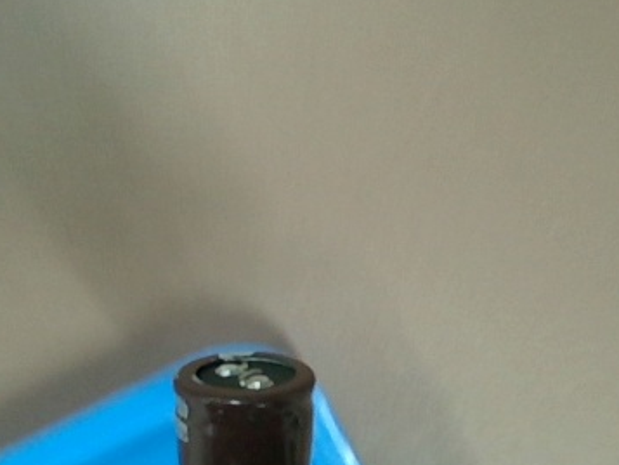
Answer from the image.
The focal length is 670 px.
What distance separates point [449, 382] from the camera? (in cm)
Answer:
Maybe 27.5 cm.
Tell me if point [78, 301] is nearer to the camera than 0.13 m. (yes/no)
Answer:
No
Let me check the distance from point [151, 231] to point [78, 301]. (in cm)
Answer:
4.0 cm
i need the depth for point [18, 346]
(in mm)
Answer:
It's roughly 261 mm from the lens.
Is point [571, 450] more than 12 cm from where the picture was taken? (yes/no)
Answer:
Yes
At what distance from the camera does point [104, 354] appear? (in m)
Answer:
It's roughly 0.264 m from the lens.
